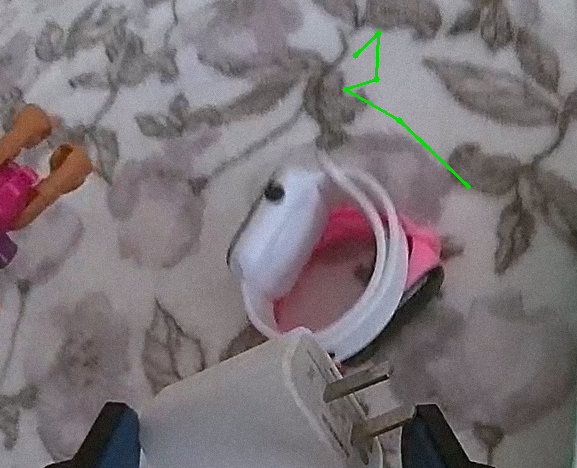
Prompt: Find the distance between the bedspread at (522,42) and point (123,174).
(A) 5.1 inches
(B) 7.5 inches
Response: B

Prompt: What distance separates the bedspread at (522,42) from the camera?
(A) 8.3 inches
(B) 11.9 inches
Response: A

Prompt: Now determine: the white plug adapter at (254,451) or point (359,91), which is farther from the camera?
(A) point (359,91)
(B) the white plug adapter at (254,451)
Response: A

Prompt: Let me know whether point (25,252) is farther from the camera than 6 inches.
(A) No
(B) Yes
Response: B

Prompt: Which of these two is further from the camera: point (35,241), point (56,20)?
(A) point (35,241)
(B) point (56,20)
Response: B

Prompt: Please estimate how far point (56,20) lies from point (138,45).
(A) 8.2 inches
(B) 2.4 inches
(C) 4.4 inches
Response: C

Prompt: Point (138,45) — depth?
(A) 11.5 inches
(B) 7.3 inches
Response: A

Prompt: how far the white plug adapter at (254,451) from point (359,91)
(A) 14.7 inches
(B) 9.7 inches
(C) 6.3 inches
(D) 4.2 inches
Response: C

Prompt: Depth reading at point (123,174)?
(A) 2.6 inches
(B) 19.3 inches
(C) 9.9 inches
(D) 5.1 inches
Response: C

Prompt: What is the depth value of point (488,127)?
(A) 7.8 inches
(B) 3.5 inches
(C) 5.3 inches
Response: A

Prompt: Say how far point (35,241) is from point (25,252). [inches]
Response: 0.3 inches.

